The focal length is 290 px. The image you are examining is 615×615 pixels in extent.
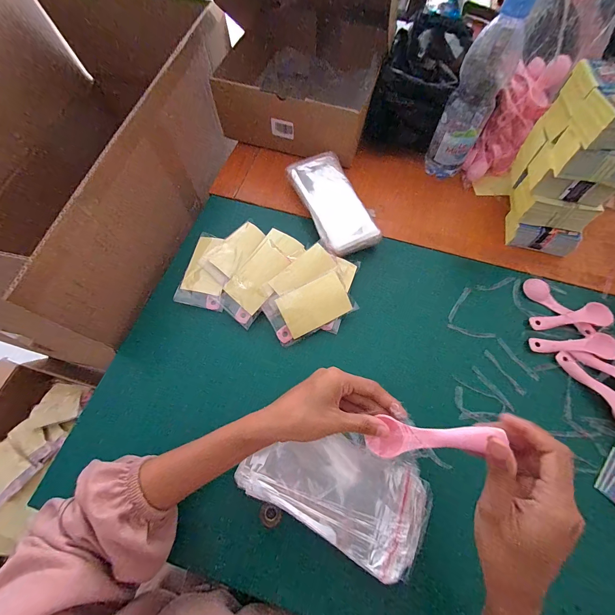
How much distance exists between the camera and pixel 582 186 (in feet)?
1.27

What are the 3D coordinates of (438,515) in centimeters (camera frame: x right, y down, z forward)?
(14.2, 22.6, 31.5)

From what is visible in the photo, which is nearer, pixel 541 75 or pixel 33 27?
pixel 541 75

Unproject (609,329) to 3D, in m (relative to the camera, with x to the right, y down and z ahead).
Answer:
(0.424, 0.031, 0.406)

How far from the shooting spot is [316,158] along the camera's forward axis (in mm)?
489

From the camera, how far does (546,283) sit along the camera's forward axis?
1.428 feet

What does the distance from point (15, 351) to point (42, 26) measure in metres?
1.24

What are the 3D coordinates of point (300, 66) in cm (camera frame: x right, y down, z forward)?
(-1.4, -50.4, 60.6)

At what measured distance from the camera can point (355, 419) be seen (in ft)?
0.86

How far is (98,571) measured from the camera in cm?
23.2

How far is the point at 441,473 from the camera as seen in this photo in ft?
1.07

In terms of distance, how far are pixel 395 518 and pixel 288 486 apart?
115 mm

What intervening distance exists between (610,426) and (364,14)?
79.8 cm

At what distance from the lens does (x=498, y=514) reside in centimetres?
20.5

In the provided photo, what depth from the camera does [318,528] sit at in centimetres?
29.9

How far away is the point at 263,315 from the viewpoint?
40.1 centimetres

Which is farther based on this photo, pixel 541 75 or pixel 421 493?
pixel 541 75

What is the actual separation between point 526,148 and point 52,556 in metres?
0.74

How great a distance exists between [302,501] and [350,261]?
31.7cm

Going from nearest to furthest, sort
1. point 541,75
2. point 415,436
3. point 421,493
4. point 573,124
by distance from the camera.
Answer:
point 415,436 < point 421,493 < point 573,124 < point 541,75

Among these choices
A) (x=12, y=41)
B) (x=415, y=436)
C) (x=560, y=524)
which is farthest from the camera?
(x=12, y=41)

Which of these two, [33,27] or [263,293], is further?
[33,27]

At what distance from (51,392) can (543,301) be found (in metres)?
0.97
